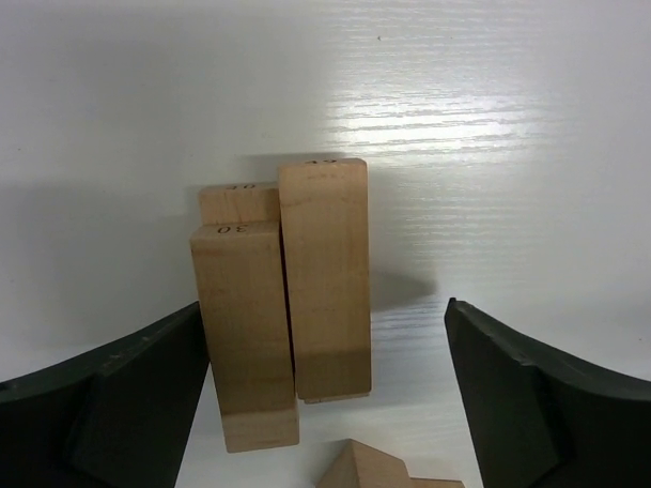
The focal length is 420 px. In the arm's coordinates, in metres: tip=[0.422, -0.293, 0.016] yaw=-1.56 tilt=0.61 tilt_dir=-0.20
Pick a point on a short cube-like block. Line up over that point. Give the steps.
Short cube-like block: at (367, 481)
Going straight down, the gripper lands at: (327, 309)
Gap right in the image ≈ 0.013 m
Gap up in the image ≈ -0.067 m
Image right, in the arm's axes = (cos(yaw), sin(yaw)) = (cos(-1.56), sin(-1.56)) = (0.011, -1.000)
Image up, in the arm's axes = (-sin(yaw), cos(yaw)) = (1.000, 0.011)
Move = gap right * image right + gap up * image up = 0.013 * (0.011, -1.000) + (-0.067) * (1.000, 0.011) = (-0.067, -0.014) m
Goal = tip + move = (0.422, -0.293) + (-0.067, -0.014) = (0.355, -0.307) m
Length of the move = sqrt((-0.067)^2 + (-0.014)^2) = 0.068 m
Already lined up (within 0.02 m)? 0.068 >= 0.02, so no
